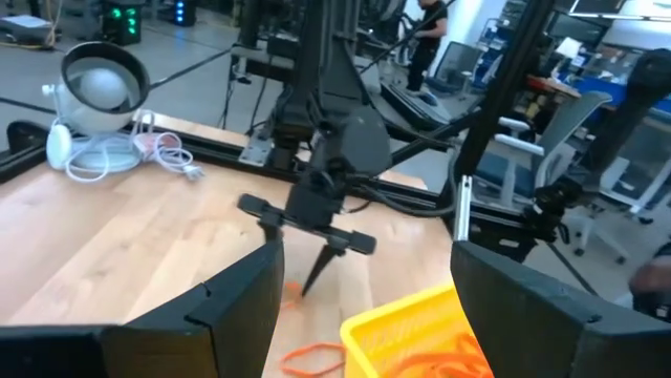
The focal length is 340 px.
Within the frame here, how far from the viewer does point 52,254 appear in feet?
1.295

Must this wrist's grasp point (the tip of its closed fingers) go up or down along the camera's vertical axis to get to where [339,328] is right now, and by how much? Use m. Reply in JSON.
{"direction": "down", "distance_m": 0.147}

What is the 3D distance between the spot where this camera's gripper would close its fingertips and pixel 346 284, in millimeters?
389

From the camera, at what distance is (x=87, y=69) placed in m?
0.493

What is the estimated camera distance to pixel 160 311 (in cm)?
6.2

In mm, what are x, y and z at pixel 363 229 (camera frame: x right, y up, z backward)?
(45, -67, -612)

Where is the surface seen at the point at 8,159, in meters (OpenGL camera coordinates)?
(-0.481, 0.049, -0.491)

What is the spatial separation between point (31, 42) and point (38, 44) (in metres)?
0.045

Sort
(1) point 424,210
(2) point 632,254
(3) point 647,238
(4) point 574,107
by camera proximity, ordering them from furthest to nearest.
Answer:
(3) point 647,238
(2) point 632,254
(4) point 574,107
(1) point 424,210

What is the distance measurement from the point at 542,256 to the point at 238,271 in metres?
2.762

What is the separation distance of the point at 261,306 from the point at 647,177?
316.2cm

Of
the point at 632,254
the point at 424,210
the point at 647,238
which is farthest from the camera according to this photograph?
the point at 647,238

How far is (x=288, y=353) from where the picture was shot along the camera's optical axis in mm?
368

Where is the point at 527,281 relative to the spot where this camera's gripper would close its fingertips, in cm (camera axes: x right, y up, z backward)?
(3.2, -0.1, 3.5)

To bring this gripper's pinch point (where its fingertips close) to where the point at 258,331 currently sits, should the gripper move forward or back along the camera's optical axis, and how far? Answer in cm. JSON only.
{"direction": "back", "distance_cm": 2.9}

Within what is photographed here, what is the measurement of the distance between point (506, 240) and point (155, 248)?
27.31 inches

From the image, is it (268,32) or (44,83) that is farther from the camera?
(44,83)

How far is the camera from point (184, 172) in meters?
0.603

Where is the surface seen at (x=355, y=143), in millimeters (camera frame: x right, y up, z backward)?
(19, 52, -363)

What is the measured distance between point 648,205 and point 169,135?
3.134 meters

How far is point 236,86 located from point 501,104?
823mm

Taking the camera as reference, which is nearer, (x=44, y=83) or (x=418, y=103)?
(x=418, y=103)

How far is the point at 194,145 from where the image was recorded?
0.689 metres

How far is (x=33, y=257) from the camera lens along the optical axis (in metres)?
0.383

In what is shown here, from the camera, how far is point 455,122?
0.645m

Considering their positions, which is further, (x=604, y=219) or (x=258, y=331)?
(x=604, y=219)

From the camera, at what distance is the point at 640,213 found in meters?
2.499
